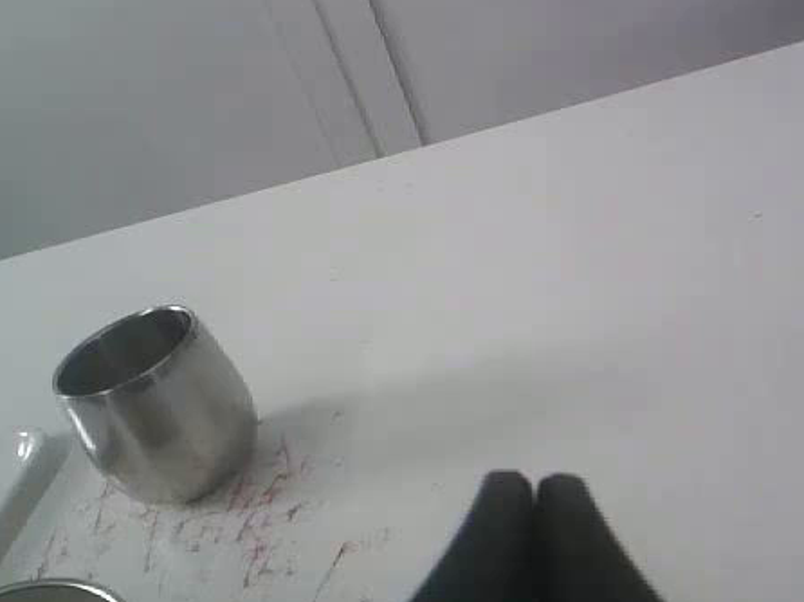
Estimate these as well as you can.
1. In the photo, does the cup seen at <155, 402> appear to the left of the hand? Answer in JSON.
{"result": true}
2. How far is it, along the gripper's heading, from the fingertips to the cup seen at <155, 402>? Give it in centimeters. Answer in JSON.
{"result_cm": 25.4}
